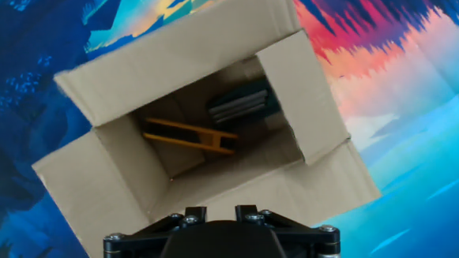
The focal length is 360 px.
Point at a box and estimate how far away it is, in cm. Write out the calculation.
Position in the image: (122, 179)
Edge pixels: (55, 201), (327, 85)
Size in pixels = √((327 - 55)² + (201 - 85)²) = 296 px
Real size ≈ 25.1 cm
Distance from the camera = focal length × real size / size in pixels = 360 × 25.1 / 296 = 30.5 cm
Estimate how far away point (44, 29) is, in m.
0.453
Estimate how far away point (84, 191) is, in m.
0.312
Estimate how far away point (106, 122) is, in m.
0.324
